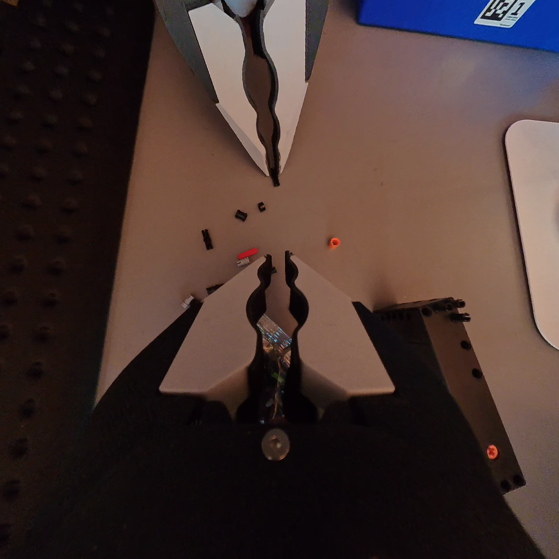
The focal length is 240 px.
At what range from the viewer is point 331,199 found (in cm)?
20.9

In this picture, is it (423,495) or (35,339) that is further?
(35,339)

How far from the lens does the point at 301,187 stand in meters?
0.209

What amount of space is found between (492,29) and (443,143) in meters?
0.140

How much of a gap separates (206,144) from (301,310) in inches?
7.19

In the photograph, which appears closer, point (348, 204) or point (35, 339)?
point (35, 339)

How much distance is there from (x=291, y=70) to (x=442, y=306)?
17.0cm

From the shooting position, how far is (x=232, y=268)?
190mm

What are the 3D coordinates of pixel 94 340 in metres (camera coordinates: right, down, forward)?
(-0.128, 0.042, 0.164)

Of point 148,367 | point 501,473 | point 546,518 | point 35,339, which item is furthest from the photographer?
point 546,518

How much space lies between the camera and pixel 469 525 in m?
0.040

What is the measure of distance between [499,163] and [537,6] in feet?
0.480

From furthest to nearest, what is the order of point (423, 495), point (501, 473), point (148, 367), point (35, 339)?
point (35, 339) > point (501, 473) > point (148, 367) > point (423, 495)

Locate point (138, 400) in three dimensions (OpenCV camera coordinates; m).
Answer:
(-0.036, 0.031, 0.061)

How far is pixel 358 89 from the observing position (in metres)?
0.232

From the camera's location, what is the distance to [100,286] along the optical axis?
0.170 m

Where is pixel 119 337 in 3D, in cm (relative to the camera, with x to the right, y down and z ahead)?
(-11.6, 4.2, 17.3)

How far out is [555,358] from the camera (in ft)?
0.666

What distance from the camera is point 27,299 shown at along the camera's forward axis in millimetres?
153

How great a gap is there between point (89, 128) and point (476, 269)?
13.16 inches

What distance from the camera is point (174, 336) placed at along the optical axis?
79mm

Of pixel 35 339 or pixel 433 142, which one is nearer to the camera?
pixel 35 339

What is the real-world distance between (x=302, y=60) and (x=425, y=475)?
0.201m
